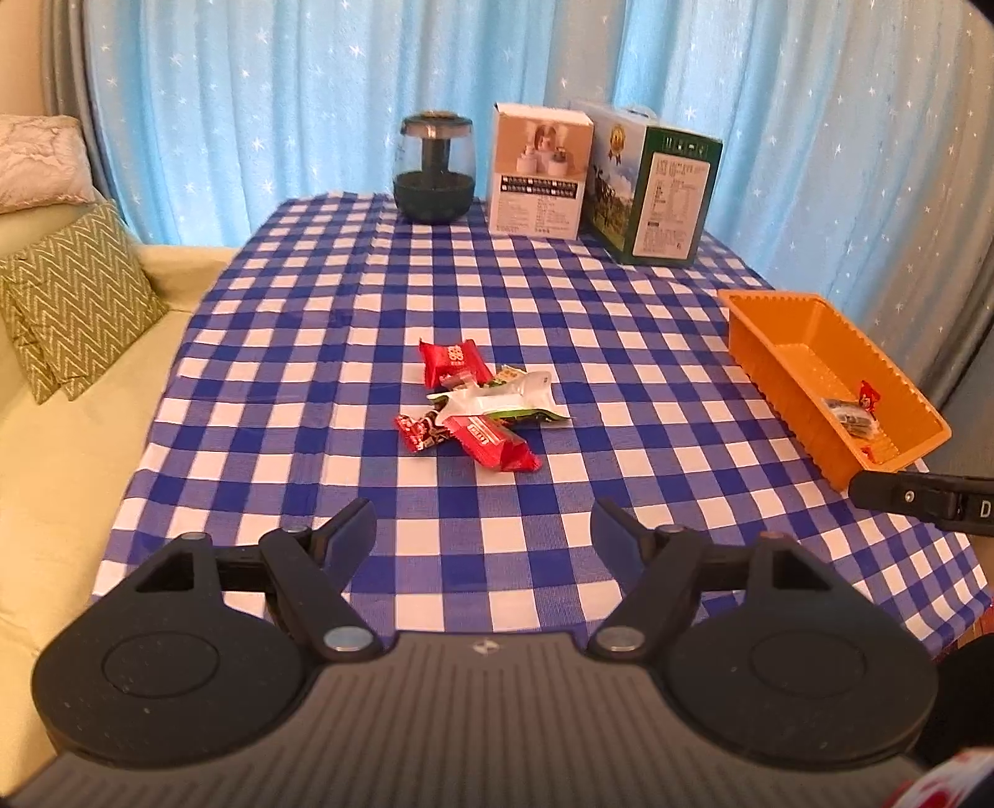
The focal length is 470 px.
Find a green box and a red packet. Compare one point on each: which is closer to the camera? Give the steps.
Green box: pixel (650, 178), depth: about 51.9 cm
Red packet: pixel (491, 444), depth: about 29.9 cm
Depths: 29.9 < 51.9
Closer: red packet
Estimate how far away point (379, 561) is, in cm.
27.0
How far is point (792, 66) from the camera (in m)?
0.588
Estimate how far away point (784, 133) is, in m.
0.685
